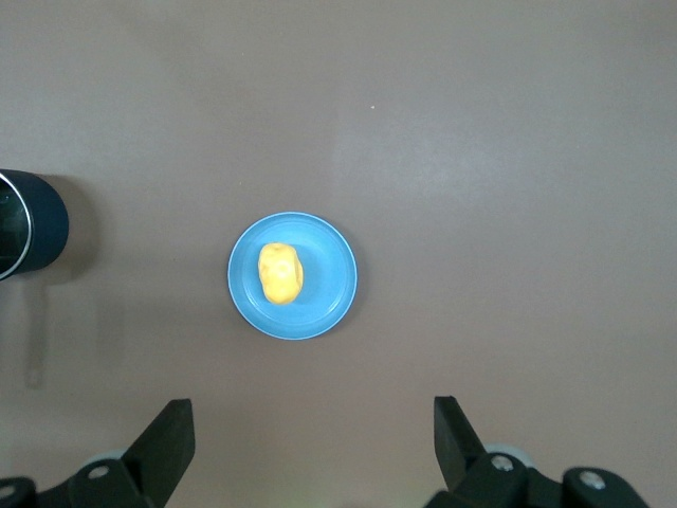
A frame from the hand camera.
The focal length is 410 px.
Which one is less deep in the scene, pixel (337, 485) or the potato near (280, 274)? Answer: the potato near (280, 274)
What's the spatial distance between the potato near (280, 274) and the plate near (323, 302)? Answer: Approximately 93 millimeters.
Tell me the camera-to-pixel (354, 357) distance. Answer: Pixel (354, 357) sits about 666 millimeters away.
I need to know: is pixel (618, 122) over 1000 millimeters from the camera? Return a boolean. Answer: false
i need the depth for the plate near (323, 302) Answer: Estimated at 646 millimeters.
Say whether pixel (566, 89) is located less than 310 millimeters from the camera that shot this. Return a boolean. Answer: false
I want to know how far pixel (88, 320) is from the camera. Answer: It's about 673 millimeters away.
